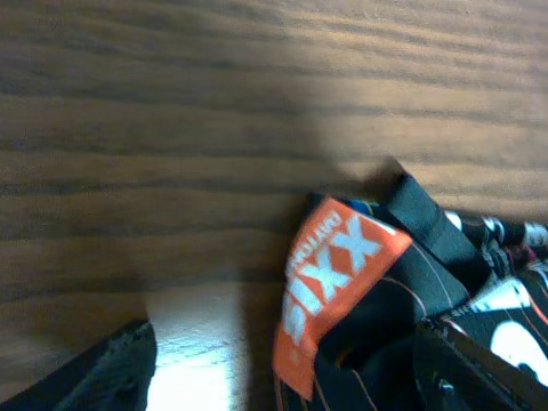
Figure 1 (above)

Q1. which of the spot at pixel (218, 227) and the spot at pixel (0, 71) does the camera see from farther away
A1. The spot at pixel (218, 227)

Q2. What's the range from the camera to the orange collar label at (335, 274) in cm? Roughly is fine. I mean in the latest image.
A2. Approximately 10 centimeters

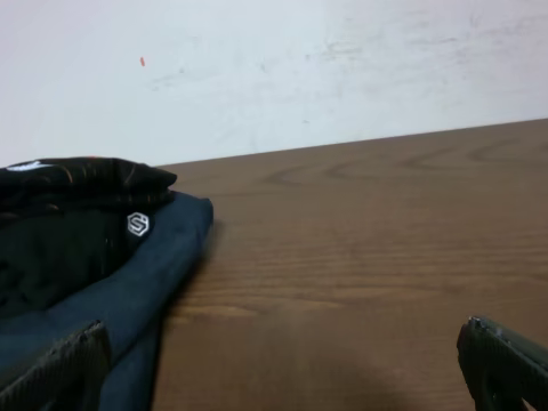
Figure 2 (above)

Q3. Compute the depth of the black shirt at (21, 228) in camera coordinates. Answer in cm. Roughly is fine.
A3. Approximately 26 centimeters

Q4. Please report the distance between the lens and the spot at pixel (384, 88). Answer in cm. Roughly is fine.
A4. Approximately 56 centimeters

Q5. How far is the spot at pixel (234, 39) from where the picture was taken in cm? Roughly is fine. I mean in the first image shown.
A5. Approximately 10 centimeters

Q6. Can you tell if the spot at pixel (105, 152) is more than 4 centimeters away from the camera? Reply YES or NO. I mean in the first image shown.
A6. YES

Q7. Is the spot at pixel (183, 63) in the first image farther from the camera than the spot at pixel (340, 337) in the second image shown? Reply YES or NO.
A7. NO

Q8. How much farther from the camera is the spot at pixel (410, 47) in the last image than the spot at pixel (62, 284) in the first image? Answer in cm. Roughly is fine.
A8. 44 centimeters

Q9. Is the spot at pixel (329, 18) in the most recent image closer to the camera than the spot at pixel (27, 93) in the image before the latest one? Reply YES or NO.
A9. NO

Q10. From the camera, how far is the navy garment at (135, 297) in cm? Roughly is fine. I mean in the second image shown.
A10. Approximately 28 centimeters

